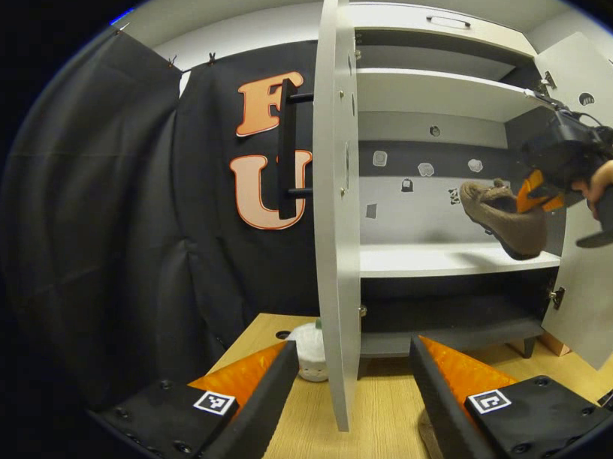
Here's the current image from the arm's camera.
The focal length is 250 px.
camera range to pixel 257,404: 0.080 m
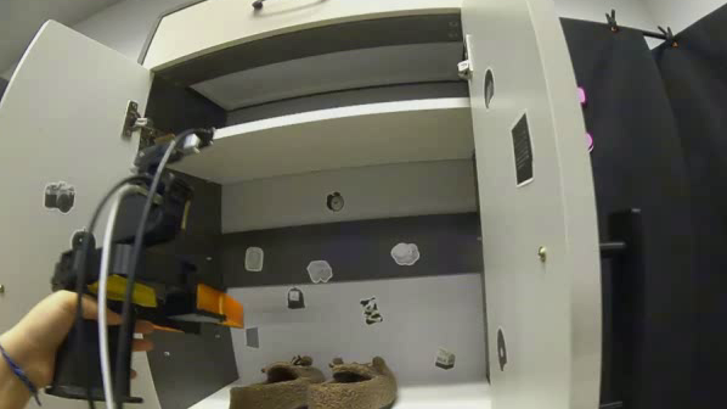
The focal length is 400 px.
camera range to pixel 485,21: 0.289 m
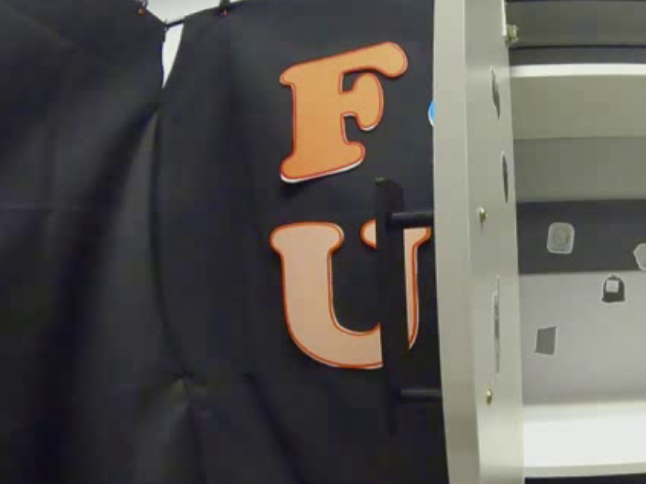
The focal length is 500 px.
camera range to pixel 614,127: 0.547 m
